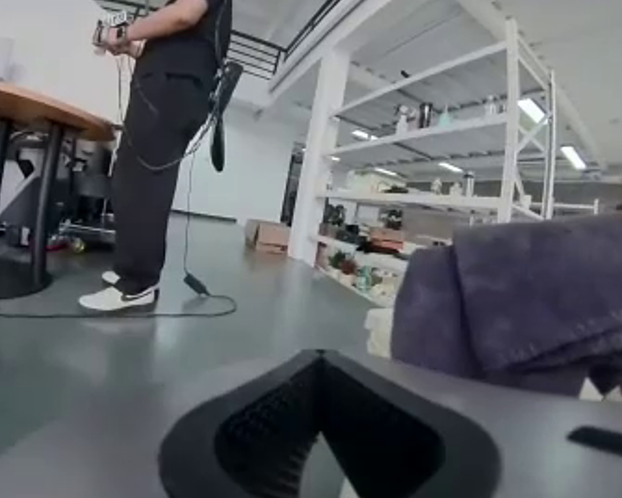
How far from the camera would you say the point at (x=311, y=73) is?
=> 128.8 in
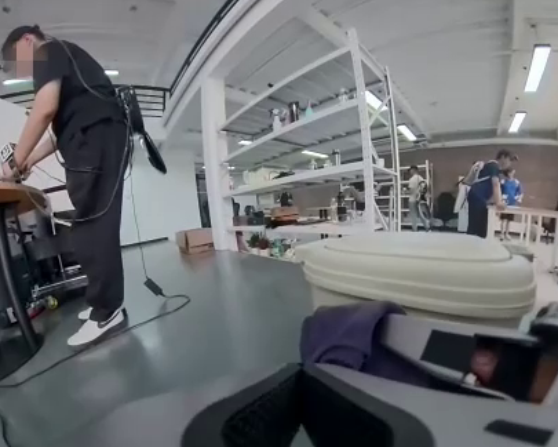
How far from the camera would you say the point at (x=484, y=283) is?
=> 4.8 in
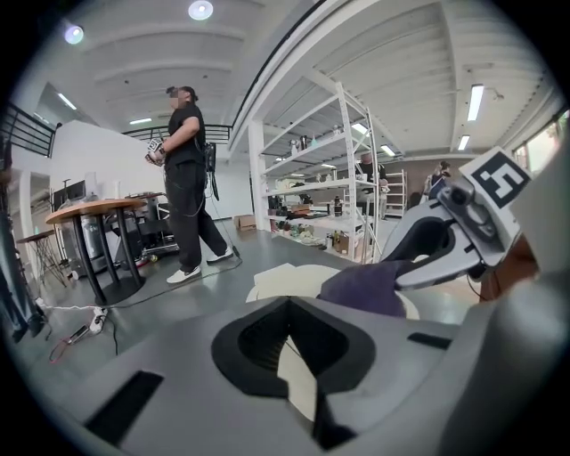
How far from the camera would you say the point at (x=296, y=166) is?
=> 84.9 in
